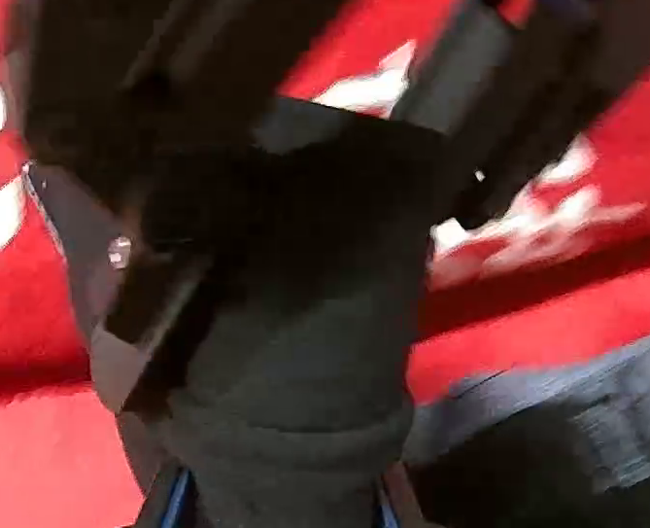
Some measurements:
| shallower of pixel [588, 297] and pixel [173, 288] | pixel [173, 288] |
| range pixel [588, 297] to pixel [173, 288] | 336 mm |
| pixel [465, 128] z-depth | 101 mm |
| camera distance pixel [17, 427] minus pixel [195, 376] | 263 mm |
| pixel [195, 376] ↔ pixel [465, 128] distance | 62 mm |
